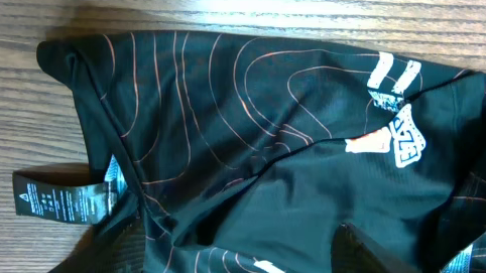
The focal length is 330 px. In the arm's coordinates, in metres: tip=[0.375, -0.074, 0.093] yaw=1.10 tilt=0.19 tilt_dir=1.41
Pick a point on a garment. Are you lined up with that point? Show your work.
Garment: at (230, 117)
Where the gripper would land: (212, 127)
Offset right in the picture: about 0.009 m
Offset up in the picture: about 0.005 m
Picture right, in the arm's axes = (cos(yaw), sin(yaw)) = (cos(1.10), sin(1.10)) = (0.454, 0.891)
Picture up, in the arm's axes = (-sin(yaw), cos(yaw)) = (-0.891, 0.454)
Move = offset right * picture right + offset up * picture up = 0.009 * (0.454, 0.891) + 0.005 * (-0.891, 0.454) = (0.000, 0.010) m
Target = tip + move = (0.375, -0.074) + (0.000, 0.010) = (0.375, -0.064) m
Length of the move = sqrt(0.000^2 + 0.010^2) = 0.010 m
Lined up (within 0.02 m)? 0.010 < 0.02, so yes
